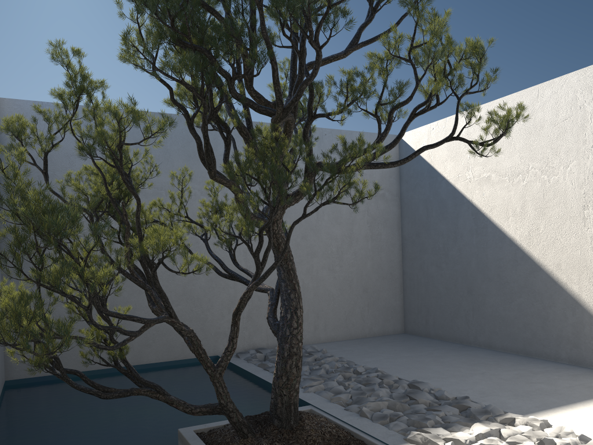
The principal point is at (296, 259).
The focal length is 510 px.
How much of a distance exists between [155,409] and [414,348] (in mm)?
3160

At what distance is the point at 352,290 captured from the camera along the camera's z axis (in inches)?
266

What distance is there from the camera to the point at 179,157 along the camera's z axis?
576 cm

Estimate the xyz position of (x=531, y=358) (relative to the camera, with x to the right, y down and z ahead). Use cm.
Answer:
(238, 101, 520)

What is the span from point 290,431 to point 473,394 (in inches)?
67.8

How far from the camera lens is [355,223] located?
6793 millimetres

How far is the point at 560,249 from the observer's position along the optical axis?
16.2 feet

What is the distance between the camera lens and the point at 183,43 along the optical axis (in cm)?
215

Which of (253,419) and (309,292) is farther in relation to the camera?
(309,292)

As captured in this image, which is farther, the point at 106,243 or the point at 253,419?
the point at 253,419

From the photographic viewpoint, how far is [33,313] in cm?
155

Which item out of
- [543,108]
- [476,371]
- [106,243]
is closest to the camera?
[106,243]

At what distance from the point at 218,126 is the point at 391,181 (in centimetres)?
463

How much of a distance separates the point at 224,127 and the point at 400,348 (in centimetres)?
399

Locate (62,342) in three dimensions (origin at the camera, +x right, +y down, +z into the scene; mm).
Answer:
(-680, 240, 1490)

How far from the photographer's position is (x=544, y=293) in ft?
16.8

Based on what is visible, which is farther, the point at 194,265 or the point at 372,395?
the point at 194,265

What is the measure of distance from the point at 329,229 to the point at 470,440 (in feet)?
13.0

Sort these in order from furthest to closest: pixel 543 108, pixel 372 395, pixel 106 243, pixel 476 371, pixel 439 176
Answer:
pixel 439 176 → pixel 543 108 → pixel 476 371 → pixel 372 395 → pixel 106 243

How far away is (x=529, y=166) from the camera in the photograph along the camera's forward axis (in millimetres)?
5234

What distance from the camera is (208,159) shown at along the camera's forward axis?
8.31 feet

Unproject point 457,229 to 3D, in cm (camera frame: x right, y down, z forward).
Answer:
(194, -37, 617)

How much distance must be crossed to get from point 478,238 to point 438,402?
2669mm
